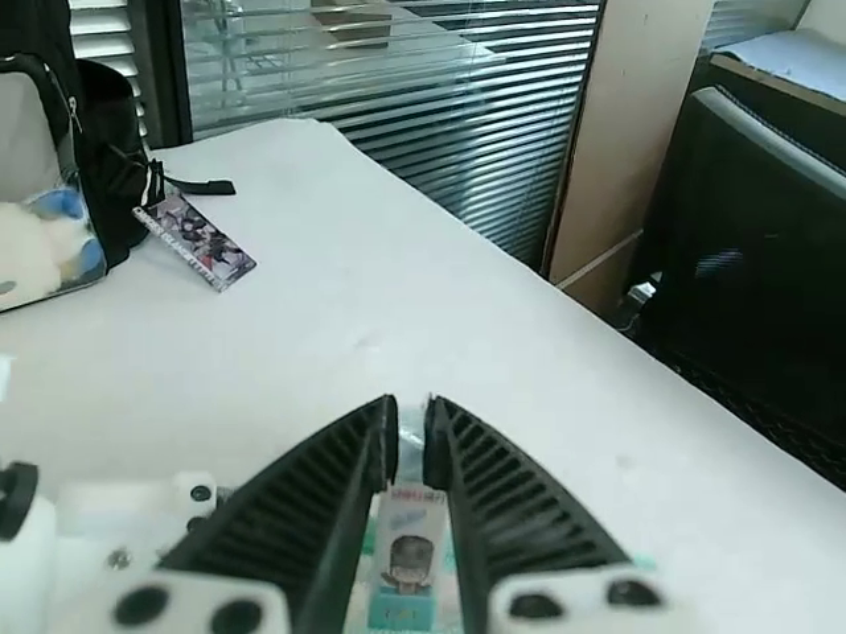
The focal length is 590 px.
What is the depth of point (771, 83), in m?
1.513
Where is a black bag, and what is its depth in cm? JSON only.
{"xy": [99, 145], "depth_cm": 45.3}
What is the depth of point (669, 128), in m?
1.451
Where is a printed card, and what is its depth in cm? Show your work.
Pixel: (198, 241)
Edges: (156, 205), (238, 277)
Size in pixels = sqrt((238 - 156)^2 + (277 - 205)^2) = 109 px
Actual size: about 9.4 cm
Distance from the camera = focal length * actual size / size in pixels = 590 * 9.4 / 109 = 50.9 cm
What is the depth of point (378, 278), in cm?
56.1
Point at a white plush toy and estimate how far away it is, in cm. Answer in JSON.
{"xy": [33, 258], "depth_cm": 42.9}
